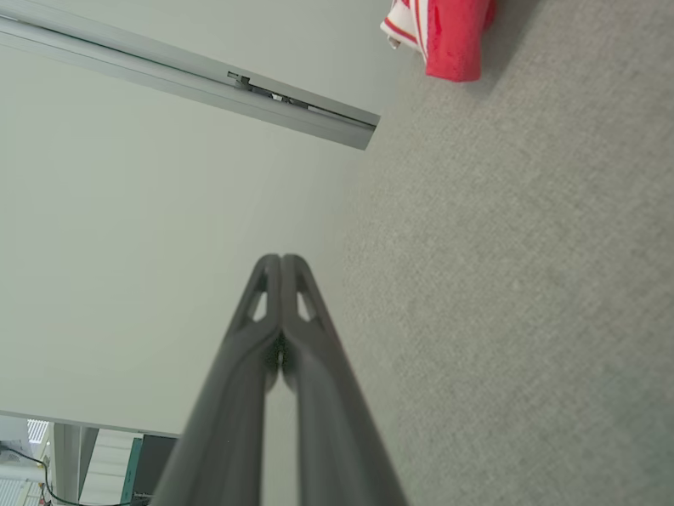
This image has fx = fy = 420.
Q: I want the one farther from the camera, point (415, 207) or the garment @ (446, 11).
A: Point (415, 207), I'd say.
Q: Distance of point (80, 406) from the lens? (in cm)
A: Around 104.5 cm.
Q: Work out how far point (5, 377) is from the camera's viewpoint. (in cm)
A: It's 93.3 cm away.
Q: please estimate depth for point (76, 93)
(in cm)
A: It's about 59.5 cm away.
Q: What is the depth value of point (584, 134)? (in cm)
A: 17.4 cm.
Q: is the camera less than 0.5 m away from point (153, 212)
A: no
